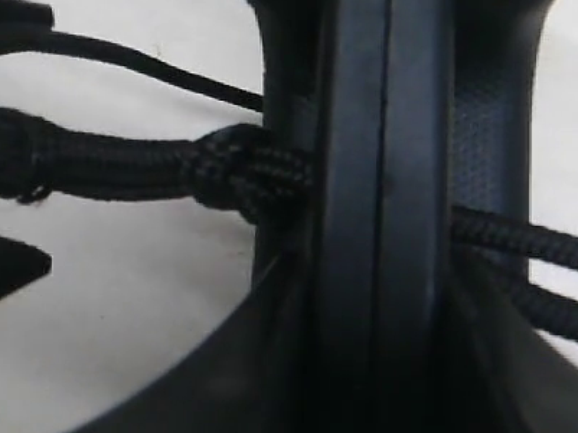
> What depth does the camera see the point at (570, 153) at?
Roughly 30.7 cm from the viewpoint.
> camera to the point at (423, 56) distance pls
Depth: 10.3 cm.
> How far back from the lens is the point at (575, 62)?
30.8 cm from the camera.
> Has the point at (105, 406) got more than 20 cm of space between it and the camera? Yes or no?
yes
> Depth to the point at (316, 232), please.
That's 10.3 cm.
